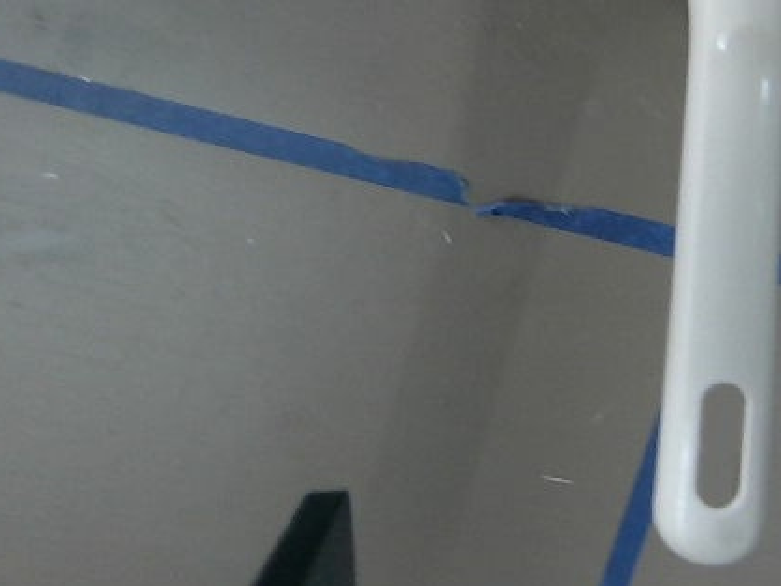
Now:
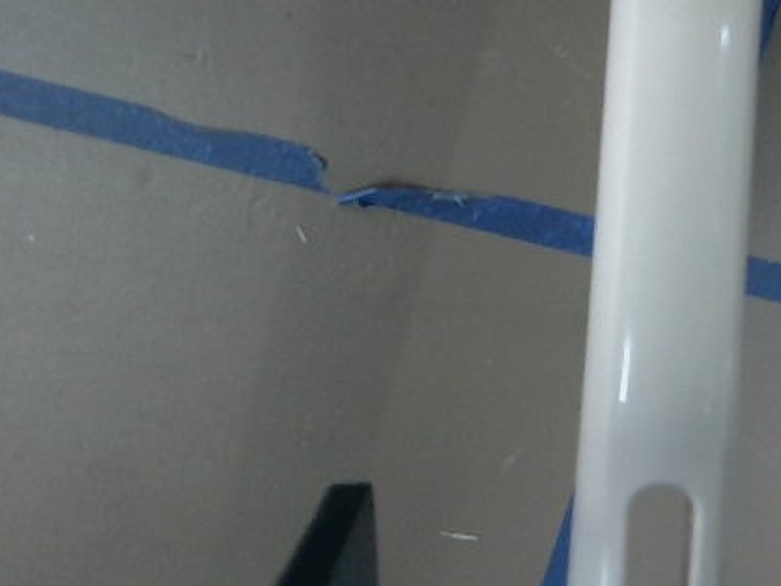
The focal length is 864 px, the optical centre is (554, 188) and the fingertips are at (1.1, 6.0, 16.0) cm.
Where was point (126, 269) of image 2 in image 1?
[317, 265]
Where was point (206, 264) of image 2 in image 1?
[376, 260]
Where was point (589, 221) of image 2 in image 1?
[664, 227]
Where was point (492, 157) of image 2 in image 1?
[590, 179]
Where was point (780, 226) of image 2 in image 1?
out of view
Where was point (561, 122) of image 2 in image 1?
[642, 152]
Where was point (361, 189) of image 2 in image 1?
[493, 203]
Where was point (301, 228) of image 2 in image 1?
[447, 233]
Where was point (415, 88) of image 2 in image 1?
[535, 128]
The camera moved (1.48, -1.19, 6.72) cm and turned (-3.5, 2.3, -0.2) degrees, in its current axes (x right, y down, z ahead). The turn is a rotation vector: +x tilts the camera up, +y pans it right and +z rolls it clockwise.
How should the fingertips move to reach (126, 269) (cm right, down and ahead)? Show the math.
Same point in image 1: (317, 265)
Lens distortion: small
Corrected for the turn = (317, 265) rotated by (3.5, -2.3, 0.2) degrees = (280, 212)
Parallax in x = 280 - 126 = 154 px
Pixels from centre = 280 - 554 = -274 px
Depth = (focal length * move right - pixels from centre * move ahead) / parallax = (864 * 1.48 - (-274) * 6.72) / 154 = (1278.72 - (-1841.28)) / 154 = 3120 / 154 = 20.3 cm
Right of the camera = (x - centre x) * depth / focal length = (126 - 554) * 20.3 / 864 = -10.1 cm
Down from the camera = (y - centre y) * depth / focal length = (269 - 188) * 20.3 / 864 = 1.9 cm
From the fingertips = (right, down, depth) - fingertips = (-10.1, 1.9, 20.3) - (1.1, 6.0, 16.0) = (-11.2, -4.1, 4.3) cm
Between the fingers? no
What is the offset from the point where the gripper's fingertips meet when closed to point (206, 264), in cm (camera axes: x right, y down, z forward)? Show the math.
Same point in image 1: (376, 260)
Lens distortion: small
Corrected for the turn = (376, 260) rotated by (3.5, -2.3, 0.2) degrees = (340, 207)
Parallax in x = 340 - 206 = 134 px
Pixels from centre = 340 - 554 = -214 px
Depth = (focal length * move right - pixels from centre * move ahead) / parallax = (864 * 1.48 - (-214) * 6.72) / 134 = (1278.72 - (-1438.08)) / 134 = 2716.8 / 134 = 20.3 cm
Right of the camera = (x - centre x) * depth / focal length = (206 - 554) * 20.3 / 864 = -8.2 cm
Down from the camera = (y - centre y) * depth / focal length = (264 - 188) * 20.3 / 864 = 1.8 cm
From the fingertips = (right, down, depth) - fingertips = (-8.2, 1.8, 20.3) - (1.1, 6.0, 16.0) = (-9.3, -4.2, 4.3) cm
Between the fingers? no
